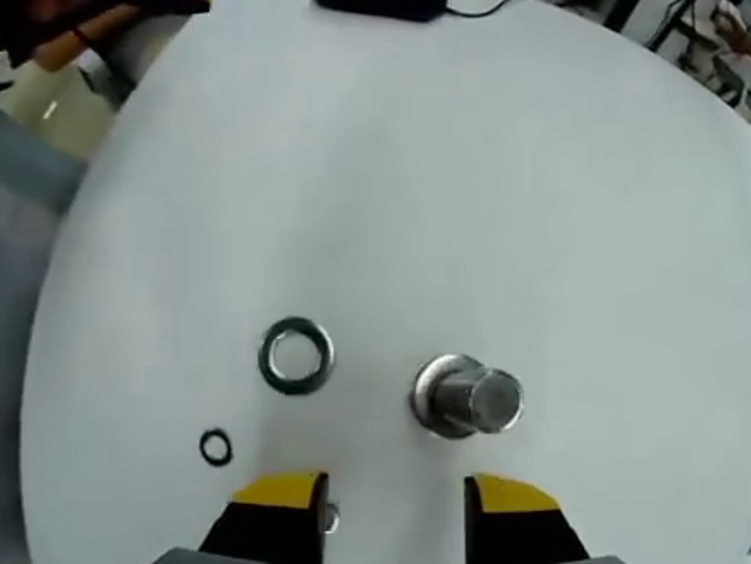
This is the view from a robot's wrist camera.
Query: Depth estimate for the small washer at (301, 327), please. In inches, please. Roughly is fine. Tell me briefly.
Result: The camera is separated from the small washer at (301, 327) by 6 inches.
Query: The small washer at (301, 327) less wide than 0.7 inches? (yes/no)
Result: No.
